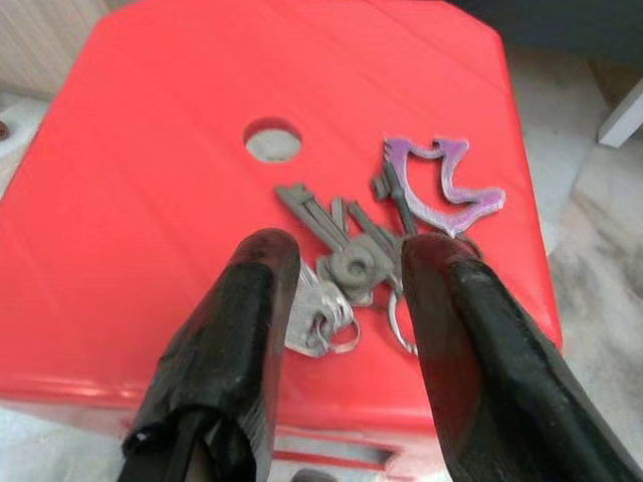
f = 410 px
Question: Length of the straight line joining pixel x=306, y=381 and the purple cut-out tag at pixel x=442, y=189? In m, please.
Answer: 0.102

Question: Length of the straight line joining pixel x=157, y=69 and pixel x=383, y=182? In m, please.
Answer: 0.146

Question: Length of the straight line joining pixel x=140, y=127 and pixel x=354, y=236? In m, please.
Answer: 0.125

Question: Length of the straight line joining pixel x=607, y=217 and pixel x=518, y=321? In m, please.
Answer: 0.802

Question: Tell me the distance from the viewpoint to pixel x=607, y=217. In m, please.
Answer: 0.705

Question: Is the purple cut-out tag at pixel x=442, y=189 more distant from the camera than 0.12 meters? Reply YES or NO.
Answer: YES.

